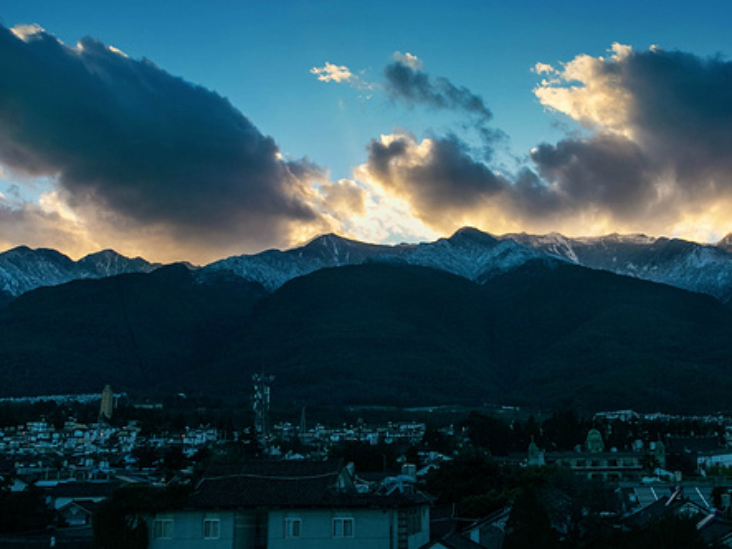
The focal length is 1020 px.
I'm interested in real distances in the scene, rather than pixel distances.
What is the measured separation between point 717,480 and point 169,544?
162 feet

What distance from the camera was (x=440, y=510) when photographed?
60.2 metres

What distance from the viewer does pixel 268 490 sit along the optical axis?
44.3m

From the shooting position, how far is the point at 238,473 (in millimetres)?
45673

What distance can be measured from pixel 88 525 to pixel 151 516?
913 inches

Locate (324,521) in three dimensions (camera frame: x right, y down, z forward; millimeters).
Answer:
(-1727, 10439, 43323)

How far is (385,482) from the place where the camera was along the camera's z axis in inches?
2914

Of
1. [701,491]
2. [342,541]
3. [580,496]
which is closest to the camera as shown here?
[342,541]

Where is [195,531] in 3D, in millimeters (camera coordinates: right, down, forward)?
(-7226, 10960, 44128)

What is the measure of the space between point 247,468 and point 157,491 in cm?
391

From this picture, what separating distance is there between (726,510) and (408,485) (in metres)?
21.5

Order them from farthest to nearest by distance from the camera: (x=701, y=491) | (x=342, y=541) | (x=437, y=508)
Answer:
(x=701, y=491), (x=437, y=508), (x=342, y=541)

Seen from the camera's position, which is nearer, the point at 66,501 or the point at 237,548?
the point at 237,548

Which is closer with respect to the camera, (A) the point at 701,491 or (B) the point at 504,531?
(B) the point at 504,531

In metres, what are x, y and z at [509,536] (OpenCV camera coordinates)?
(5.78, 10.53, 40.68)

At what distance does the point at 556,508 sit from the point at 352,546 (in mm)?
12859

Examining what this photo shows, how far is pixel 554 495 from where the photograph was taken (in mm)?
51494

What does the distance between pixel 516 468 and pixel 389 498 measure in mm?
28958

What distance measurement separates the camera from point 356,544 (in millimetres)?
42913

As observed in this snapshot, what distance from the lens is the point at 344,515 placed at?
43200mm

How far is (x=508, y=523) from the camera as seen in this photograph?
4310cm

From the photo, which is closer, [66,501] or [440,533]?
[440,533]

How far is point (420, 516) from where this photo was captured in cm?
4540
